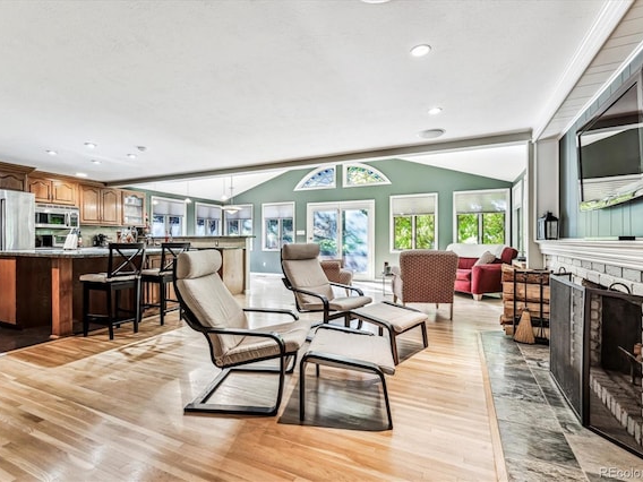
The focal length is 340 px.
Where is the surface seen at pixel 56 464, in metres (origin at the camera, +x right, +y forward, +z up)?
(-1.28, 1.60, -1.07)

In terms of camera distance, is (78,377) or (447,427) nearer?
(447,427)

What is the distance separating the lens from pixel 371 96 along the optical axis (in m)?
3.21

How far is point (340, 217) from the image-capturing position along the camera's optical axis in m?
9.81

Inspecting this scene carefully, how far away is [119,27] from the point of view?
208 centimetres

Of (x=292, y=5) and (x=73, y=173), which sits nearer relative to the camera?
(x=292, y=5)

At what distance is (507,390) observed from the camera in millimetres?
2485

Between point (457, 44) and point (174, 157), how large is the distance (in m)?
4.51

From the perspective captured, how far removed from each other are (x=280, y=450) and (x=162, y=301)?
3031mm

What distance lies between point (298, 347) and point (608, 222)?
8.04 ft

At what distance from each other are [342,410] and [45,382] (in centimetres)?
221

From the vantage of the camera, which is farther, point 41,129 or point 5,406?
point 41,129

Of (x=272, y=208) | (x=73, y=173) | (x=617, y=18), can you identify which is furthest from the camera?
(x=272, y=208)

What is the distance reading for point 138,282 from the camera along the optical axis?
151 inches

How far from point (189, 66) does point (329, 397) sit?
104 inches

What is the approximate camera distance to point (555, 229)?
148 inches

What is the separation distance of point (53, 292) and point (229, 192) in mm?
7540

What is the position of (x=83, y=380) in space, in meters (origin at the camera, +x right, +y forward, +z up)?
(-1.81, 2.54, -1.06)

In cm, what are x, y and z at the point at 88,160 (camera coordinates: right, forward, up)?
(-378, 543, 131)

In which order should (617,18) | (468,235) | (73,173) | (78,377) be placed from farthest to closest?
(468,235), (73,173), (78,377), (617,18)

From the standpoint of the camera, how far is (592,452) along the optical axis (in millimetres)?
1780

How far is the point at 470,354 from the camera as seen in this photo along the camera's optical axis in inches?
128

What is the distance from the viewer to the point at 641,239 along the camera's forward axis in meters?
1.87
